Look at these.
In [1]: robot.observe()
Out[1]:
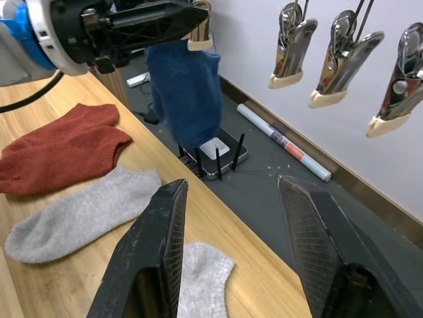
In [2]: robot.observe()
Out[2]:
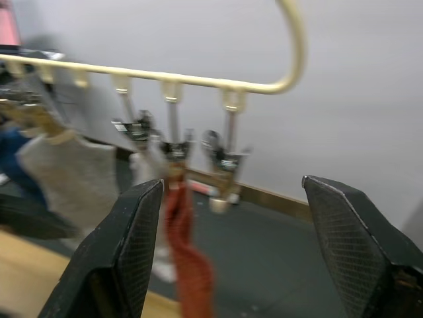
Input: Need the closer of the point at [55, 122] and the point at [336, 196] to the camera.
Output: point at [336, 196]
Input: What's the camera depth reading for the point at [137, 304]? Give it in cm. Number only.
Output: 7.0
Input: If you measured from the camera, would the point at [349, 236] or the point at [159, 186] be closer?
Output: point at [349, 236]
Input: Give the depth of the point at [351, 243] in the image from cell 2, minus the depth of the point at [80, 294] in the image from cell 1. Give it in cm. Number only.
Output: -20.5
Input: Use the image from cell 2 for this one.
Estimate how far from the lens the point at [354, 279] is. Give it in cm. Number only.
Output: 6.9
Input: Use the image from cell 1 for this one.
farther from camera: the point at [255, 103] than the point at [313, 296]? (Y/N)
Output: Y
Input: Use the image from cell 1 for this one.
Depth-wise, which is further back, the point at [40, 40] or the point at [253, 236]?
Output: point at [253, 236]
